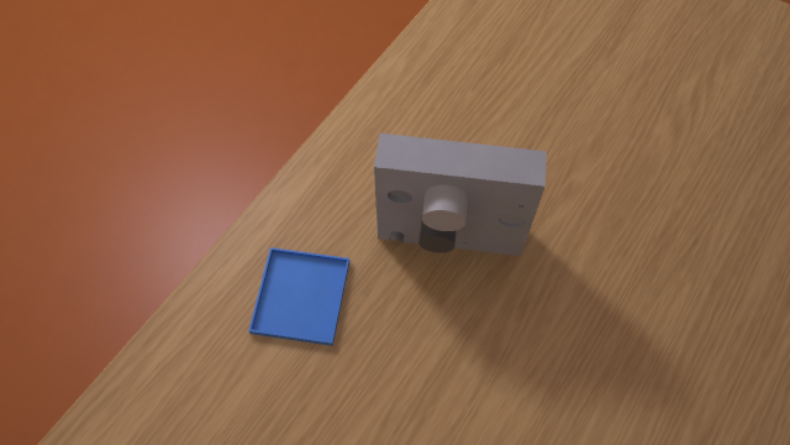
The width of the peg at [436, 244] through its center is 43 millimetres.
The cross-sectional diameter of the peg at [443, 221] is 49 millimetres.
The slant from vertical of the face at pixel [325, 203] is 90°.
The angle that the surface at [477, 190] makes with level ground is 90°.
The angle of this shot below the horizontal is 62°.
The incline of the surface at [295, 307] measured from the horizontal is 0°.
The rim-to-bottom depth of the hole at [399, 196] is 8 millimetres.
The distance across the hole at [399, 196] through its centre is 29 millimetres.
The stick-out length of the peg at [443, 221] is 32 millimetres.
